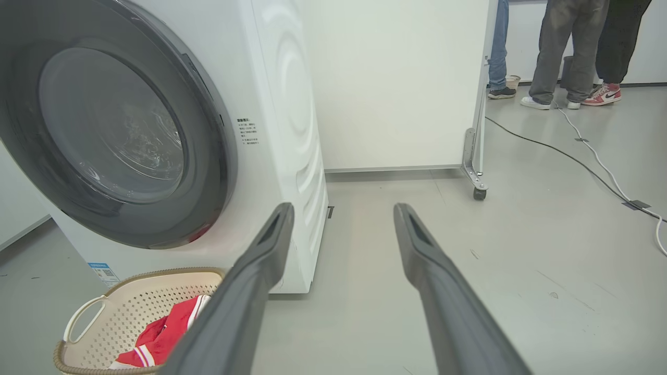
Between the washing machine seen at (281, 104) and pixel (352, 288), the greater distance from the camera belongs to pixel (352, 288).
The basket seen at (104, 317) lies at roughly 523 millimetres from the camera.
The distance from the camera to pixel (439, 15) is 759 millimetres.
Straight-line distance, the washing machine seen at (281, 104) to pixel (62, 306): 879 millimetres.
